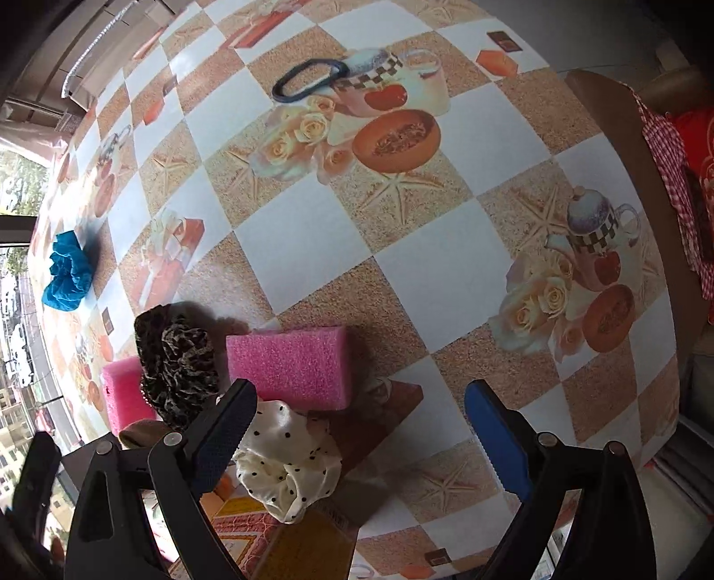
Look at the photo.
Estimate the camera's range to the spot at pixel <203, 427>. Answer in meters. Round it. 0.07
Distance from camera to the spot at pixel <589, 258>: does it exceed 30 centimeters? no
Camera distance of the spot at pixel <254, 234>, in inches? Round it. 6
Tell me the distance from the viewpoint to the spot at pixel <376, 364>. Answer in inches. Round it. 6
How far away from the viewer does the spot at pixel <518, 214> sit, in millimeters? 129
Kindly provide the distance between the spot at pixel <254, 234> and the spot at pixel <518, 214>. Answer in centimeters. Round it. 15
